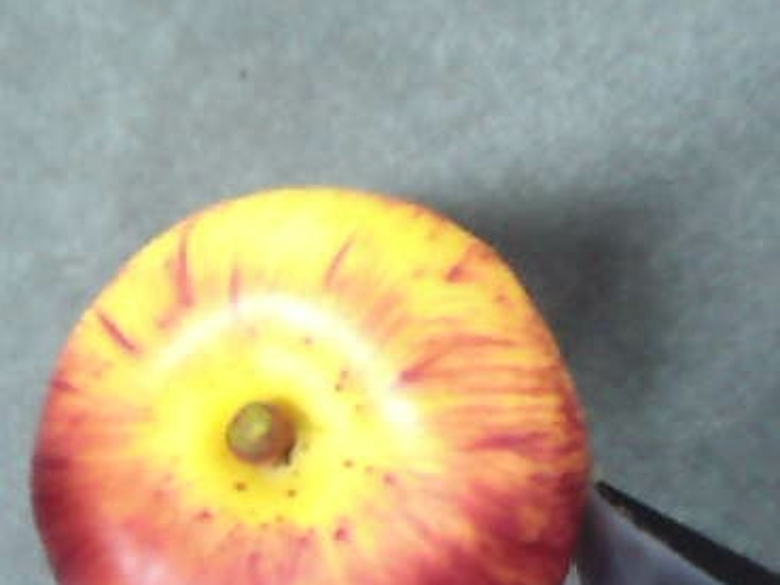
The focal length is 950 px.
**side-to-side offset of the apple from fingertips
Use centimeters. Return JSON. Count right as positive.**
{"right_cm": 0.6}

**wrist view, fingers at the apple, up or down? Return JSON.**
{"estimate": "up"}

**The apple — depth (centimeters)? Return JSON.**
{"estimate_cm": 10.3}

